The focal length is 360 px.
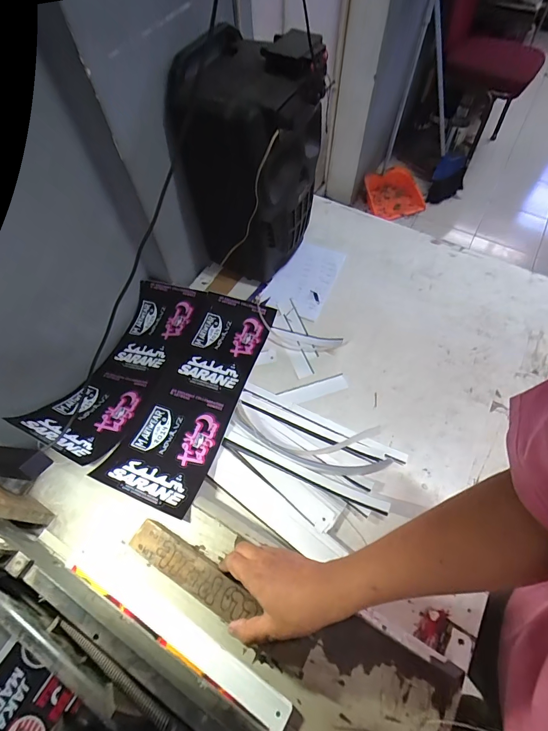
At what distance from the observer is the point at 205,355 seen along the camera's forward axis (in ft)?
2.209

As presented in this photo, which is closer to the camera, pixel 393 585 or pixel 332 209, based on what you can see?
pixel 393 585

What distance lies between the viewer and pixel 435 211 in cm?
208.8

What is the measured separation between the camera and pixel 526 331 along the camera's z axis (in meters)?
0.710

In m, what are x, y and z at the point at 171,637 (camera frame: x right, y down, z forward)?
(-0.125, 0.330, 0.442)

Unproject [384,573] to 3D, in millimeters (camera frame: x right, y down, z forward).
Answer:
(109, 206, 361)

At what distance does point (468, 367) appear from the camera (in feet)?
2.231

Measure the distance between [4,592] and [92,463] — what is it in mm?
193

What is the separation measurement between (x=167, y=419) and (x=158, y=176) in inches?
15.60

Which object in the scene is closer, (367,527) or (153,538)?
(153,538)

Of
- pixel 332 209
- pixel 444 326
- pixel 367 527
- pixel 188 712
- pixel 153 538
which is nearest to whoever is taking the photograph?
pixel 188 712

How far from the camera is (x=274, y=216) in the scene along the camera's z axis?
0.628 m

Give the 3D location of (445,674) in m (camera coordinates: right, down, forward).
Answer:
(0.203, 0.365, 0.432)

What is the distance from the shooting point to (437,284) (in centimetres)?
77.4

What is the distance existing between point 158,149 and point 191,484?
0.516m

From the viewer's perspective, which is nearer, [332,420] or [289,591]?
[289,591]

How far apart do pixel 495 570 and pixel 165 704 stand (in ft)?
1.045

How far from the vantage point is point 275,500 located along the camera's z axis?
56.4 cm

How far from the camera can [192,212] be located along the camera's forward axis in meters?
0.684

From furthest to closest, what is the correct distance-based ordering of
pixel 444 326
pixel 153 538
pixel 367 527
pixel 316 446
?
pixel 444 326
pixel 316 446
pixel 367 527
pixel 153 538

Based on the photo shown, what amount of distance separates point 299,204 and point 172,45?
0.290m

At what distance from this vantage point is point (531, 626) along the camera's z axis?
435 mm

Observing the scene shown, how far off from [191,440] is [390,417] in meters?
0.343
